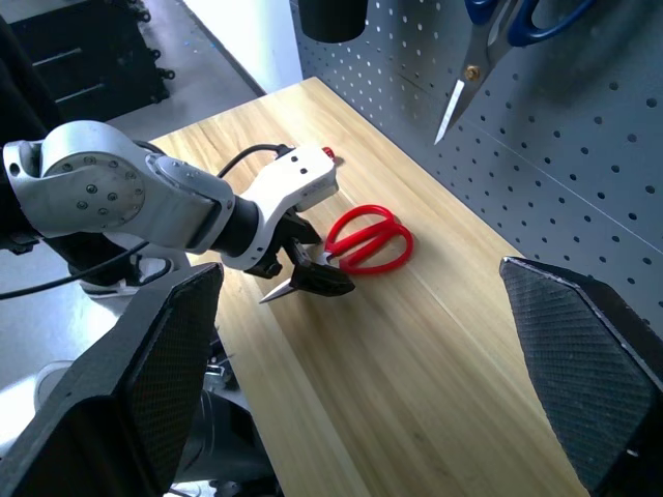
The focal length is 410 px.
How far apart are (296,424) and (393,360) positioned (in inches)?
3.78

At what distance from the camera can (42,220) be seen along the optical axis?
0.773ft

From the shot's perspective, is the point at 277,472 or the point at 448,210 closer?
the point at 277,472

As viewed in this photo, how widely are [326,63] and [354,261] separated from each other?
0.36 m

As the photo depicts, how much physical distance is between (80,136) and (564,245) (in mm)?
372

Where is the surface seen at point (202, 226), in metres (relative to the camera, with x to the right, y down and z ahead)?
(-0.091, -0.016, 0.299)

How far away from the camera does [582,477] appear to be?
0.07m

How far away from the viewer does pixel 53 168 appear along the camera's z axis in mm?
224

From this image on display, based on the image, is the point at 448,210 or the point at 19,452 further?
the point at 448,210

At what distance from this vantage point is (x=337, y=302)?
0.40 m

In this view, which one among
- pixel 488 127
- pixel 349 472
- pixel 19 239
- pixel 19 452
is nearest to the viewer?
pixel 19 452

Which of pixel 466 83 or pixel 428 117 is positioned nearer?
pixel 466 83

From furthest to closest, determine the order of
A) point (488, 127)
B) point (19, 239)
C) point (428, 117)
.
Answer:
point (428, 117) > point (488, 127) > point (19, 239)

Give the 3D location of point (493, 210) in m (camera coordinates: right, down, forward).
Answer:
(0.169, -0.038, 0.413)

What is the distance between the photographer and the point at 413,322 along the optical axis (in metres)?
0.37

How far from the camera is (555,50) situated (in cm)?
26.6

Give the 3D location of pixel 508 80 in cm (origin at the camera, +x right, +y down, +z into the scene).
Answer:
(14.2, -13.1, 31.6)

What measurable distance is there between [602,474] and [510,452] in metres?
0.27

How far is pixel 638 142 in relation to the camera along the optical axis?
0.25 m

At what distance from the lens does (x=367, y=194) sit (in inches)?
19.11

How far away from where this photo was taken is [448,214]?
446 millimetres

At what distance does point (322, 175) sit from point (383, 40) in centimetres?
22.4
